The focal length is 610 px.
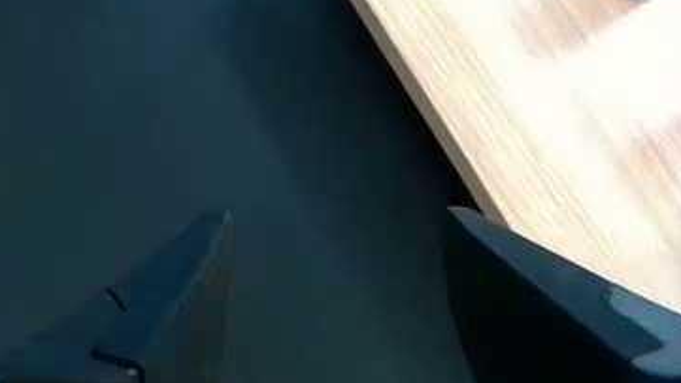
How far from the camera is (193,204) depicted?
0.889ft

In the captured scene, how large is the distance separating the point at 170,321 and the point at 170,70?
0.23m

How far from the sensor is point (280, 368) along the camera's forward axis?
0.867 feet

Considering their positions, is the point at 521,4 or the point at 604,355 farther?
the point at 521,4

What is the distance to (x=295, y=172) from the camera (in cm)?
28.7

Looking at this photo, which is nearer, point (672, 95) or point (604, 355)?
point (604, 355)

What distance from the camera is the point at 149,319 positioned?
2.68 inches

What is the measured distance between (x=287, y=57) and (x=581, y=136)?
0.14m

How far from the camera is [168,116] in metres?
0.28

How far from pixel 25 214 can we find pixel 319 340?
13.6 cm

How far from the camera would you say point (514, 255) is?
0.09m

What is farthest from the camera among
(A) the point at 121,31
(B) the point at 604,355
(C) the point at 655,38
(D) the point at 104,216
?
(C) the point at 655,38

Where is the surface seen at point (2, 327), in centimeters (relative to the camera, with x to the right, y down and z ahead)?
(-13.5, 5.4, 24.0)

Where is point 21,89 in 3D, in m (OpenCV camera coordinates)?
(-0.143, -0.046, 0.263)

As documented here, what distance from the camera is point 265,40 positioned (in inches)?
11.79

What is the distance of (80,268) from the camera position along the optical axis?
0.25 meters

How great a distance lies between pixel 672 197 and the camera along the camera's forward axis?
281 mm

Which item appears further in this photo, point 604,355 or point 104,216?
point 104,216

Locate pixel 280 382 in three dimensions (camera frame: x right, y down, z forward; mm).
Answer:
(-26, 79, 263)

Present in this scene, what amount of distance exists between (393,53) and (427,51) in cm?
1.5

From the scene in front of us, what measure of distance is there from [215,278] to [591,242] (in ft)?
0.70

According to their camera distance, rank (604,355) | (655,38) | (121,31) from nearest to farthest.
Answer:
(604,355) < (121,31) < (655,38)

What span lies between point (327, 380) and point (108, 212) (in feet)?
0.39
